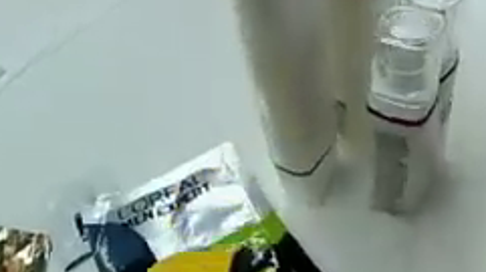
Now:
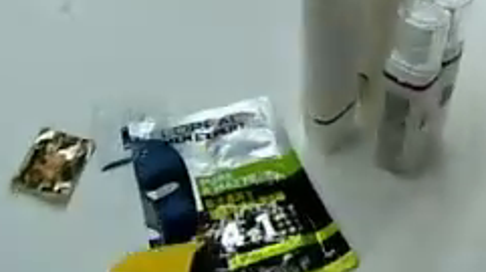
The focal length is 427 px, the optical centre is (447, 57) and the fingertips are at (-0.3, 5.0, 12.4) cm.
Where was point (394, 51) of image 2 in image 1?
[376, 78]
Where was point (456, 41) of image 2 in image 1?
[452, 49]
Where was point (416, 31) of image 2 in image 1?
[403, 52]
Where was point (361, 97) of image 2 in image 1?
[342, 129]
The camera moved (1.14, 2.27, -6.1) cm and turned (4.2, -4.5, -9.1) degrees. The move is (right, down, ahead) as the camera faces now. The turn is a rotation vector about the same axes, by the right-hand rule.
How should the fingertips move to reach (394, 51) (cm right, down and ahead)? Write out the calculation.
Same point in image 1: (376, 78)
Lens distortion: small
Without the rotation = (376, 78) rotated by (-4.2, 4.5, 9.1) degrees = (405, 100)
Shift in y = 100 - 51 = 49 px
Pixels from centre = 100 - 57 = 43 px
Depth = (focal length * move down - pixels from centre * move ahead) / shift = (427 * 2.27 - 43 * (-6.1)) / 49 = (969.29 - (-262.3)) / 49 = 1231.59 / 49 = 25.1 cm
Right of the camera = (x - centre x) * depth / focal length = (394 - 447) * 25.1 / 427 = -3.1 cm
Down from the camera = (y - centre y) * depth / focal length = (51 - 57) * 25.1 / 427 = -0.4 cm
From the fingertips = (right, down, depth) - fingertips = (-3.1, -0.4, 25.1) - (-0.3, 5.0, 12.4) = (-2.8, -5.4, 12.7) cm
Would closing now pinch that exact spot? no
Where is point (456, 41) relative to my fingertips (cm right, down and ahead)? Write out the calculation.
Same point in image 1: (452, 49)
Lens distortion: small
Without the rotation = (452, 49) rotated by (-4.2, 4.5, 9.1) degrees = (484, 84)
Shift in y = 84 - 41 = 43 px
Pixels from centre = 84 - 57 = 27 px
Depth = (focal length * move down - pixels from centre * move ahead) / shift = (427 * 2.27 - 27 * (-6.1)) / 43 = (969.29 - (-164.7)) / 43 = 1133.99 / 43 = 26.4 cm
Right of the camera = (x - centre x) * depth / focal length = (456 - 447) * 26.4 / 427 = 0.6 cm
Down from the camera = (y - centre y) * depth / focal length = (41 - 57) * 26.4 / 427 = -1.0 cm
From the fingertips = (right, down, depth) - fingertips = (0.6, -1.0, 26.4) - (-0.3, 5.0, 12.4) = (0.9, -6.0, 14.0) cm
Would closing now pinch that exact spot? no
